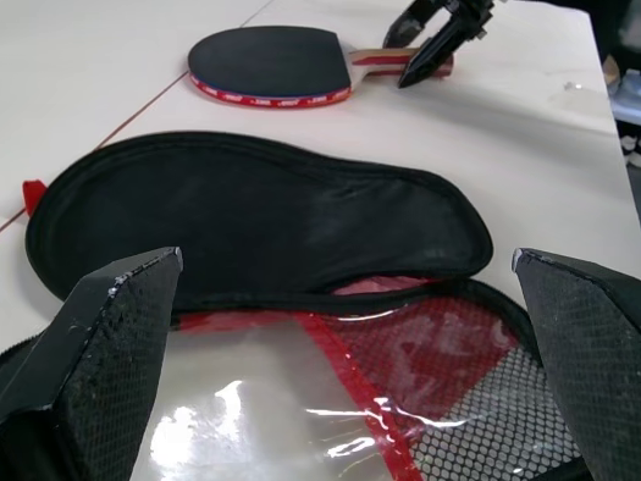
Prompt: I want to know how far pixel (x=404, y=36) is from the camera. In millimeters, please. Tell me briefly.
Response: Maybe 464 millimetres.

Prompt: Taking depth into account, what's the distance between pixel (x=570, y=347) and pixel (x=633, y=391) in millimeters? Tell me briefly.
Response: Somewhere around 16 millimetres.

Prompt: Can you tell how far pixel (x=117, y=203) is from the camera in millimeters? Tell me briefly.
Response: Roughly 299 millimetres from the viewpoint.

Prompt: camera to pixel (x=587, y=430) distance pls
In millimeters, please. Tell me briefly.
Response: Close to 79 millimetres.

